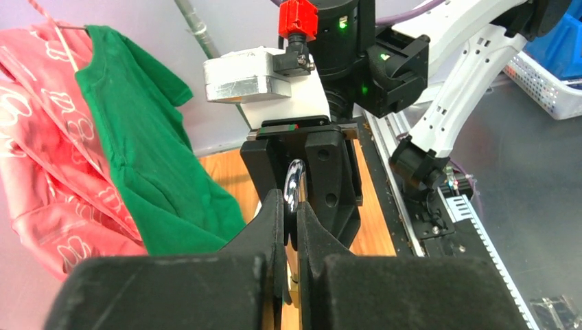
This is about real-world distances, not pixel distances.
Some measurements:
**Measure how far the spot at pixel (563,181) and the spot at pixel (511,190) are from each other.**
9.2 centimeters

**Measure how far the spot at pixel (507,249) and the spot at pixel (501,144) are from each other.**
23.6 centimeters

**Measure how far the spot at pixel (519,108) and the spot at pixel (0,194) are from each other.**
86.8 centimeters

